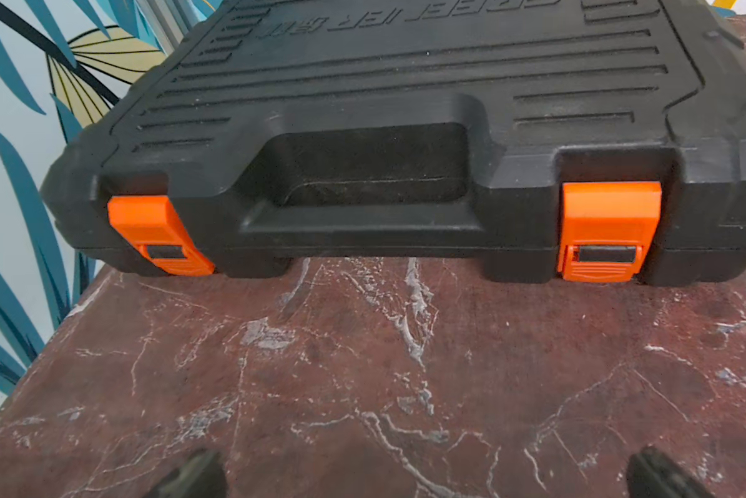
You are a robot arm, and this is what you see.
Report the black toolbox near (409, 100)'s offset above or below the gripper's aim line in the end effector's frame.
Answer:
up 4.6 cm
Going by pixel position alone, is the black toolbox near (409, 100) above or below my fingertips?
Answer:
above
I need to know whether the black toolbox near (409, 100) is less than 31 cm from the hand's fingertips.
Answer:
yes
